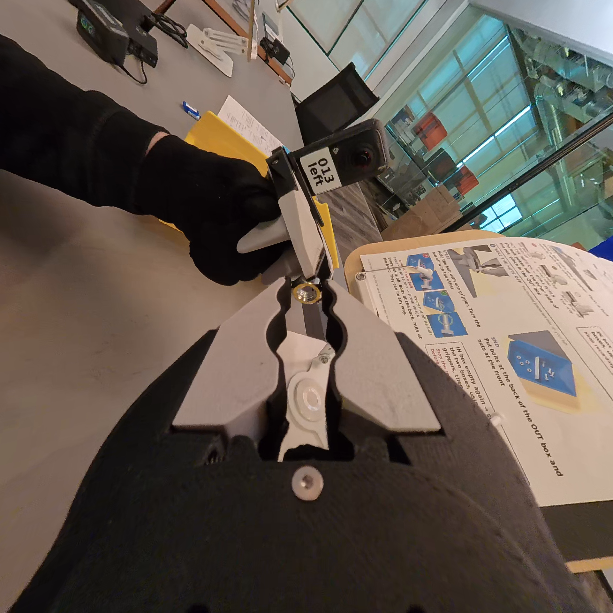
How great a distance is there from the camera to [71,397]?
0.730 ft

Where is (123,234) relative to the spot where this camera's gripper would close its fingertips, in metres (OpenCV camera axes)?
(-0.237, -0.078, 0.178)

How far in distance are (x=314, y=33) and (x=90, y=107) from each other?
209.91 inches

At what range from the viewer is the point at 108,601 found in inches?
1.44

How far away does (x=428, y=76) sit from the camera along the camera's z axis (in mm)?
4164

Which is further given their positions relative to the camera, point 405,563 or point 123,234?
point 123,234

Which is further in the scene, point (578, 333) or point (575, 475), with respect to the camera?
point (578, 333)

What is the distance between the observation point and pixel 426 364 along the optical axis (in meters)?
0.082

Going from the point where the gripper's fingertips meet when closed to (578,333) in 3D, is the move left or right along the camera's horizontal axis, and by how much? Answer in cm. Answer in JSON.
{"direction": "right", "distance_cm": 28.2}

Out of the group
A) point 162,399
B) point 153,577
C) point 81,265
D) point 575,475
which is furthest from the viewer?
point 81,265

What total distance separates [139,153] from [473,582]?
0.307 meters

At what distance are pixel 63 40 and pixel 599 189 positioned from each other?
5811 mm

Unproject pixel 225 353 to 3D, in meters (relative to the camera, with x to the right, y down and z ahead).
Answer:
(-0.027, 0.015, 0.085)

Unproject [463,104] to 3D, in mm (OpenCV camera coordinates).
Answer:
(2740, -3528, 4500)

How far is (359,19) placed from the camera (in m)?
3.767

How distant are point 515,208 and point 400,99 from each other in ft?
9.271

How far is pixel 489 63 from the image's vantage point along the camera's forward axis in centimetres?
407.3

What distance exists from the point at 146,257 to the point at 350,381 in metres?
0.354

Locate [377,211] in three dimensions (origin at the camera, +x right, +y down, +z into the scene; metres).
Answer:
(1.138, -1.533, 4.138)

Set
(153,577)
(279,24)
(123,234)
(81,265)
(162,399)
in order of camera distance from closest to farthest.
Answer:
(153,577)
(162,399)
(81,265)
(123,234)
(279,24)

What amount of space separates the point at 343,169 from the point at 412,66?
540.9 cm

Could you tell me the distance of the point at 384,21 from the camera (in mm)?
3812

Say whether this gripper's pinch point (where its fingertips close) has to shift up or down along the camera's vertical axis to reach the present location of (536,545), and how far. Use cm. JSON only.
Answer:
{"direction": "down", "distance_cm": 5.6}

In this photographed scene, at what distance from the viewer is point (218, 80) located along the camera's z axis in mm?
851

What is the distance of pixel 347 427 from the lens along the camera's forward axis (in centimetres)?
7.2

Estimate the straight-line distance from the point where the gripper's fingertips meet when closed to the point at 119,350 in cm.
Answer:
22.9
